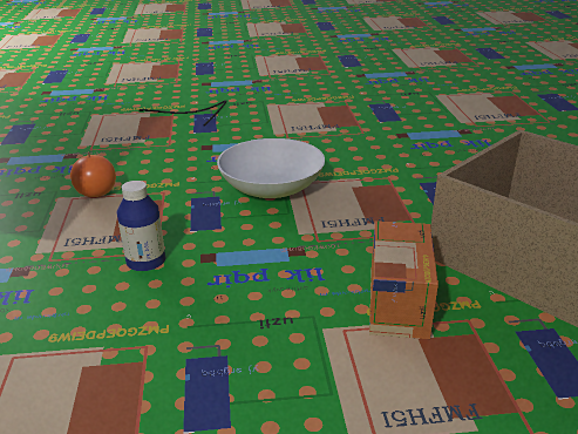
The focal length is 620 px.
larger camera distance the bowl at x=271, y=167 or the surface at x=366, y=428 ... bowl at x=271, y=167
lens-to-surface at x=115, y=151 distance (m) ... 1.134
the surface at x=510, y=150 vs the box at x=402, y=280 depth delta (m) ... 0.223
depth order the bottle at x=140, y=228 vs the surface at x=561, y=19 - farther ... surface at x=561, y=19
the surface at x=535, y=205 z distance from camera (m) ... 0.903
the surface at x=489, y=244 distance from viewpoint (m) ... 0.747
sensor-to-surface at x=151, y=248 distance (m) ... 0.792
